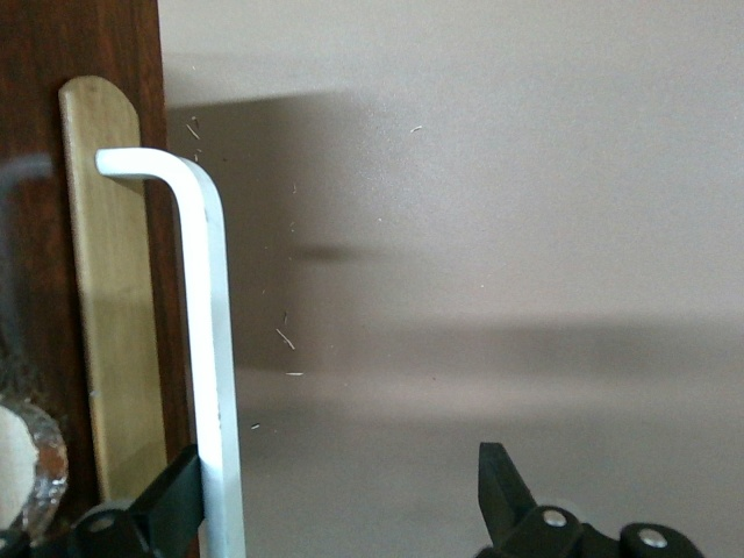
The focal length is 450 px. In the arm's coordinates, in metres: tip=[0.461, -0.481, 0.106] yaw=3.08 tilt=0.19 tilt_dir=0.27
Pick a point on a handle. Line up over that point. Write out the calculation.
Handle: at (198, 198)
Spot straight below the gripper: (392, 358)
Offset right in the image ≈ -0.033 m
Offset up in the image ≈ 0.092 m
Image right, in the arm's axes = (cos(yaw), sin(yaw)) = (cos(3.08), sin(3.08)) = (-0.998, 0.062)
Image up, in the arm's axes = (-sin(yaw), cos(yaw)) = (-0.062, -0.998)
Move = offset right * image right + offset up * image up = -0.033 * (-0.998, 0.062) + 0.092 * (-0.062, -0.998) = (0.027, -0.094) m
Goal = tip + move = (0.461, -0.481) + (0.027, -0.094) = (0.488, -0.575) m
Length of the move = sqrt(0.027^2 + (-0.094)^2) = 0.098 m
Lined up before the move (within 0.02 m)? 0.098 >= 0.02, so no
